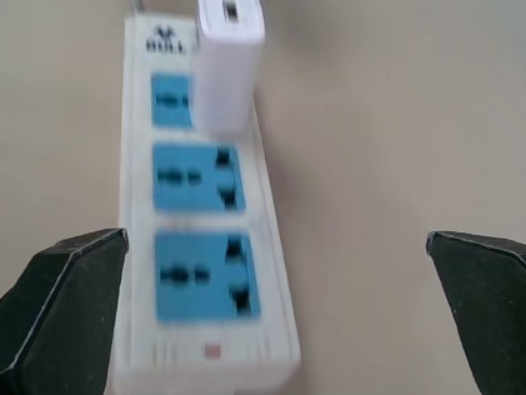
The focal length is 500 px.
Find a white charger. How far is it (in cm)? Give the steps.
Location: (226, 53)
Opposite edges: (195, 55), (258, 59)
Span in the image = sqrt((258 - 195)^2 + (59 - 55)^2) = 63 px
True span ≈ 2.4 cm
Depth = focal length * true span / span in the image = 500 * 2.4 / 63 = 19.0 cm
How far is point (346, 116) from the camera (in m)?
0.290
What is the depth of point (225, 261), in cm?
17.9
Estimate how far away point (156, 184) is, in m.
0.192
